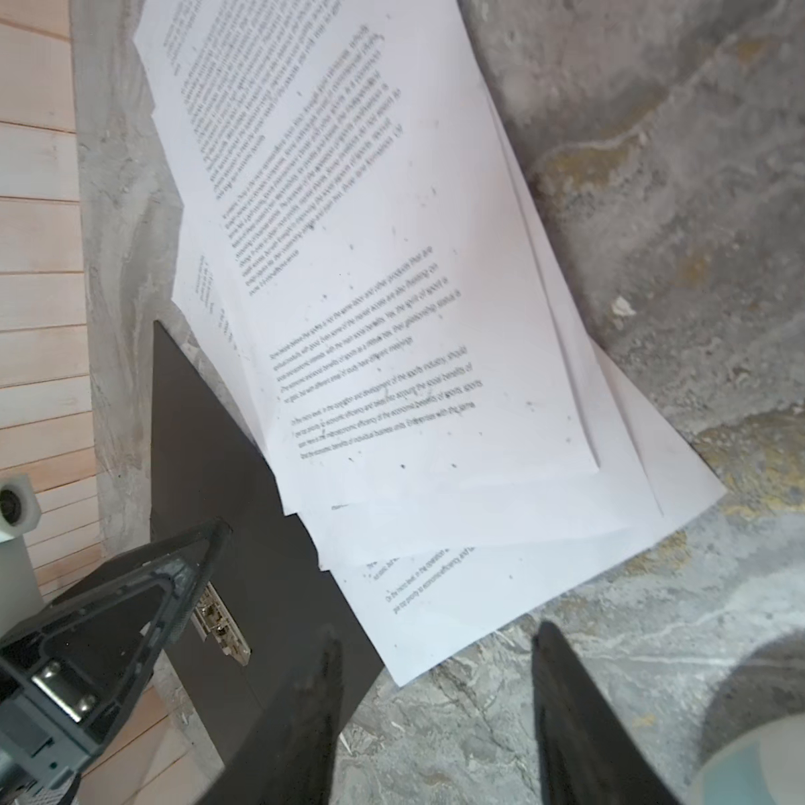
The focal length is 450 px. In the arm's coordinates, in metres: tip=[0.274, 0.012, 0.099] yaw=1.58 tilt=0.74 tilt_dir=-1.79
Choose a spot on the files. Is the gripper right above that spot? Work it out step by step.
Files: pixel (373, 279)
Going straight down, the gripper lands at: (586, 490)
Gap right in the picture ≈ -0.104 m
Gap up in the picture ≈ 0.061 m
Picture right, in the arm's axes = (cos(yaw), sin(yaw)) = (cos(1.58), sin(1.58)) = (-0.009, 1.000)
Picture up, in the arm's axes = (-sin(yaw), cos(yaw)) = (-1.000, -0.009)
Move = gap right · picture right + gap up · picture up = -0.104 · (-0.009, 1.000) + 0.061 · (-1.000, -0.009) = (-0.060, -0.105) m
Goal = tip + move = (0.274, 0.012) + (-0.060, -0.105) = (0.214, -0.093) m
Length of the move = √((-0.060)² + (-0.105)²) = 0.121 m
Lined up (within 0.02 m)? 0.121 ≥ 0.02, so no
